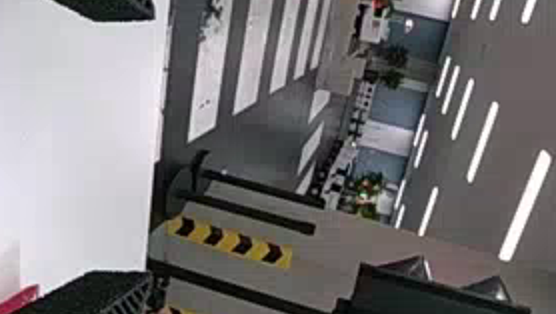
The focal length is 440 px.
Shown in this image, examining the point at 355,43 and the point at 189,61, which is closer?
the point at 189,61

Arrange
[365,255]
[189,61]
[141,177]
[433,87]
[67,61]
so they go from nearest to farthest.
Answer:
1. [67,61]
2. [141,177]
3. [189,61]
4. [365,255]
5. [433,87]

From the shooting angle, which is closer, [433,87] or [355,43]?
[355,43]

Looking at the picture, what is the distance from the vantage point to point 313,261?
2663 millimetres

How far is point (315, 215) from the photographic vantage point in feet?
10.529

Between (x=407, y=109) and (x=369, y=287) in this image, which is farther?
(x=407, y=109)

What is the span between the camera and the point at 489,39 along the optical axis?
766.5cm

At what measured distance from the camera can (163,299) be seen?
2.860 m

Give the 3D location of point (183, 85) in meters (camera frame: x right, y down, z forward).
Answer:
(-0.521, -0.402, 2.459)

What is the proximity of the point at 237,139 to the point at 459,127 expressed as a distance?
6.079 meters

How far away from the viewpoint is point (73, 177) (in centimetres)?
54.9

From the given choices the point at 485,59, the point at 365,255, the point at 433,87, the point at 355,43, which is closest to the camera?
the point at 365,255

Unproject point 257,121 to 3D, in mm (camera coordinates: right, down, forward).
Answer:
(-187, -341, 4117)

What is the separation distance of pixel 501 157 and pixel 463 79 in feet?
14.918

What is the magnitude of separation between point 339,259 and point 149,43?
7.581ft

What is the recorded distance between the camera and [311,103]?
675.3 cm

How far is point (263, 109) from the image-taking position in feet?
13.790

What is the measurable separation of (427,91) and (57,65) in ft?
51.307

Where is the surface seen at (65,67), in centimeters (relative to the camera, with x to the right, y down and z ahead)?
(-22.9, -9.8, 48.7)

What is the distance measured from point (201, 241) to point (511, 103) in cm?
452.0

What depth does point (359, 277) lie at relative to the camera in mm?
1797

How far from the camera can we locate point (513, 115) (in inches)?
202.92

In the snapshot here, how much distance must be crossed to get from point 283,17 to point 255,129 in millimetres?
1064
